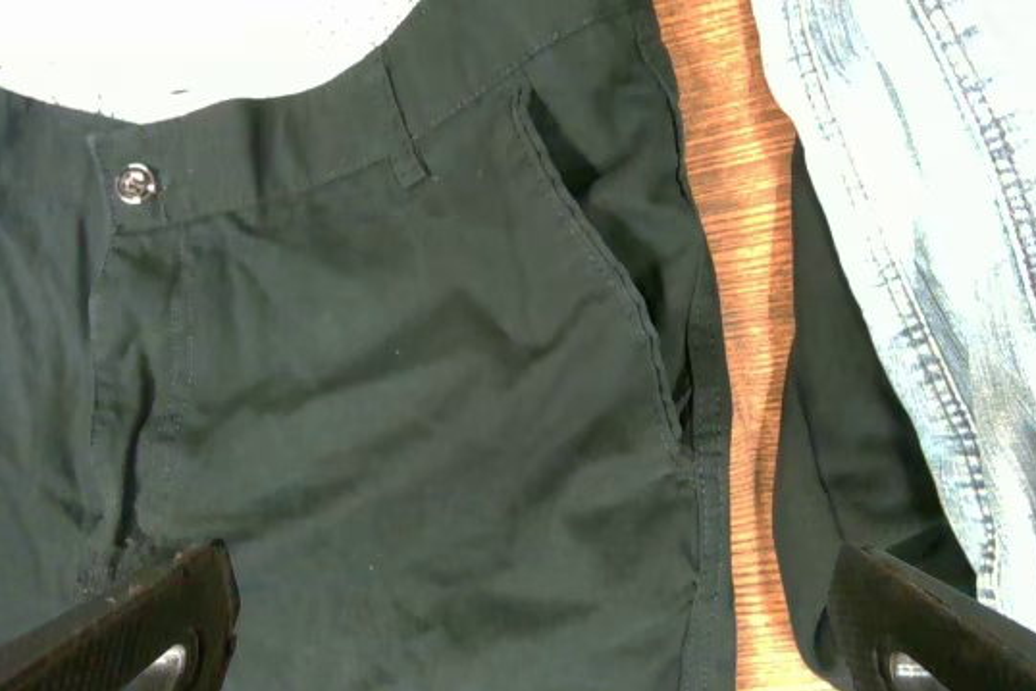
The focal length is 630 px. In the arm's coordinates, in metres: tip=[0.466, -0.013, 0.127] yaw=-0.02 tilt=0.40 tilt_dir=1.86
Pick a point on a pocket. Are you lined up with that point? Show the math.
Pocket: pixel (615, 285)
Going straight down, the gripper lands at: (594, 421)
Error right in the picture ≈ 0.007 m
Error up in the picture ≈ 0.049 m
Picture right, in the arm's axes = (cos(yaw), sin(yaw)) = (cos(-0.02), sin(-0.02)) = (1.000, -0.020)
Picture up, in the arm's axes = (-sin(yaw), cos(yaw)) = (0.020, 1.000)
Move = error right × picture right + error up × picture up = 0.007 × (1.000, -0.020) + 0.049 × (0.020, 1.000) = (0.008, 0.049) m
Target = tip + move = (0.466, -0.013) + (0.008, 0.049) = (0.474, 0.036) m
Length of the move = √(0.008² + 0.049²) = 0.050 m
Lined up (within 0.02 m)? 0.050 ≥ 0.02, so no
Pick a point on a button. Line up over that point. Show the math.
Button: pixel (133, 183)
Going straight down, the gripper lands at: (594, 421)
Error right in the picture ≈ -0.188 m
Error up in the picture ≈ 0.091 m
Picture right, in the arm's axes = (cos(yaw), sin(yaw)) = (cos(-0.02), sin(-0.02)) = (1.000, -0.020)
Picture up, in the arm's axes = (-sin(yaw), cos(yaw)) = (0.020, 1.000)
Move = error right × picture right + error up × picture up = -0.188 × (1.000, -0.020) + 0.091 × (0.020, 1.000) = (-0.186, 0.095) m
Target = tip + move = (0.466, -0.013) + (-0.186, 0.095) = (0.280, 0.082) m
Length of the move = √((-0.186)² + 0.095²) = 0.209 m
Lined up to begin with (within 0.02 m)? 0.209 ≥ 0.02, so no
